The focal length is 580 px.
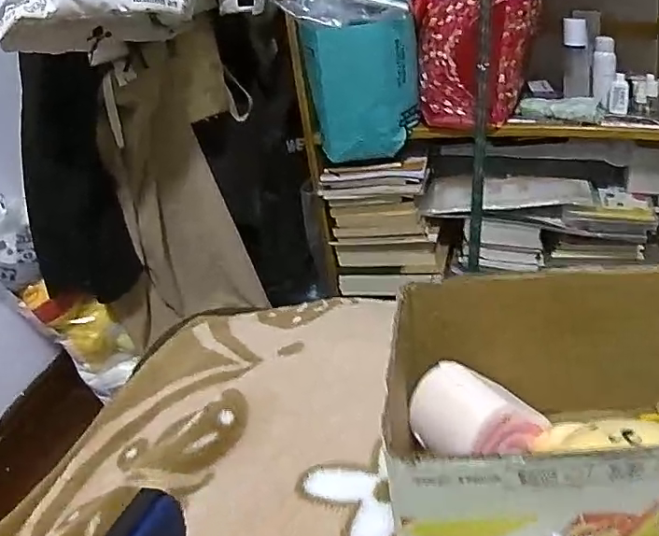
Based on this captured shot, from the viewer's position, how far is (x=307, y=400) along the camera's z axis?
0.421 m

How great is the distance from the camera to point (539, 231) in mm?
1009

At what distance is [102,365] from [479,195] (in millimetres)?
792

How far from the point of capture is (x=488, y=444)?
278 mm

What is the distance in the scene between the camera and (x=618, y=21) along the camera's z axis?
0.970 meters

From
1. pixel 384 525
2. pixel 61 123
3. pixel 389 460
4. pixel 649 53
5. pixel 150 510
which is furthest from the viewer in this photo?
pixel 649 53

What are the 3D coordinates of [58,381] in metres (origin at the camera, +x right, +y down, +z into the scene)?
(-0.621, 0.236, 1.183)

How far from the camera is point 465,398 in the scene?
288 mm

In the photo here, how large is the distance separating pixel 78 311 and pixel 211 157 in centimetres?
38.5

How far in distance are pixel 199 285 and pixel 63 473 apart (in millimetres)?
700

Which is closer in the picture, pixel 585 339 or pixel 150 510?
pixel 150 510

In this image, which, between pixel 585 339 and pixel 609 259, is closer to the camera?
pixel 585 339

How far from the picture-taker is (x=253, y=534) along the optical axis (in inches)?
12.56

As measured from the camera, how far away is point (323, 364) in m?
0.453

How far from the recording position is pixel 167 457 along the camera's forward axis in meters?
0.395

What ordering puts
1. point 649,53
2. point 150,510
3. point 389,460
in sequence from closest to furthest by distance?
point 150,510, point 389,460, point 649,53

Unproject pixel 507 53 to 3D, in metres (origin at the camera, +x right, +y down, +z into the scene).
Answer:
(0.278, -0.358, 0.869)

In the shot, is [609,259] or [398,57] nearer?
[398,57]

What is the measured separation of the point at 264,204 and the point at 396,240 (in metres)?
0.285

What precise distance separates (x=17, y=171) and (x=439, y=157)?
848mm

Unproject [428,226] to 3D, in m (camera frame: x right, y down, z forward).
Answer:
(0.182, -0.078, 1.051)

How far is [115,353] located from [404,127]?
27.35 inches

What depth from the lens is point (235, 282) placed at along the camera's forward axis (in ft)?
3.630
